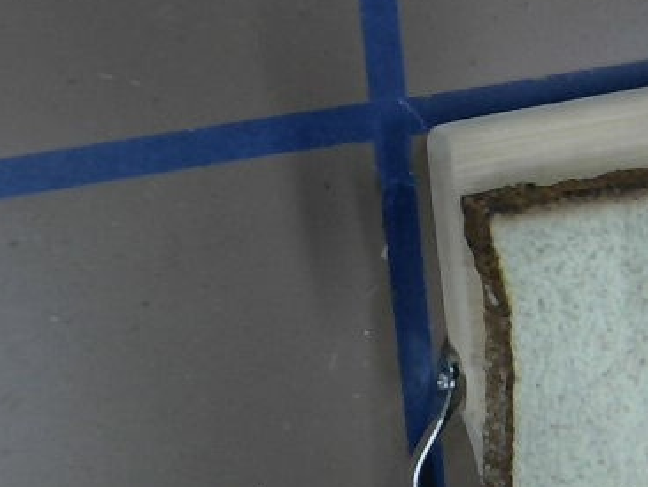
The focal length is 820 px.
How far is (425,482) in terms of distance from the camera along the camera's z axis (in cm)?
24.0

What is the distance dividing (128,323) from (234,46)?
0.08 m

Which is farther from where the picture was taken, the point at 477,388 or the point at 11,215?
the point at 477,388

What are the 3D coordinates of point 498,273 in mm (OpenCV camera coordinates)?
(43, 7, 205)

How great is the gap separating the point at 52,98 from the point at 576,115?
130mm

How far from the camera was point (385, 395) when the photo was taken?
233 millimetres

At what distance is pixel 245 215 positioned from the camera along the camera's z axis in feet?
0.70

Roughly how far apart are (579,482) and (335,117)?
0.12 meters

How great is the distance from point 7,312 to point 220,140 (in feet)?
0.23

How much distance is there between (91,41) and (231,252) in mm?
63

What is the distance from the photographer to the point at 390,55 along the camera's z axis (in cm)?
21.0

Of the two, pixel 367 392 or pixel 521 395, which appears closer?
pixel 521 395

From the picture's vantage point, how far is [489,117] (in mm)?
213

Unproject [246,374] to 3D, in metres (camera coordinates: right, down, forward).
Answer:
(-0.021, 0.036, 0.225)

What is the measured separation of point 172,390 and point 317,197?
0.07m

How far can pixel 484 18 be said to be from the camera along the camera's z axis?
0.21 m

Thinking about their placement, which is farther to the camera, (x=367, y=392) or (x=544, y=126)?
(x=367, y=392)

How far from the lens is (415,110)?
215 mm

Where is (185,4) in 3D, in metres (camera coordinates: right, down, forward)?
(-0.034, -0.058, 0.199)

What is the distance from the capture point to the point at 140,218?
21.0cm

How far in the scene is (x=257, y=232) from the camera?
0.22m
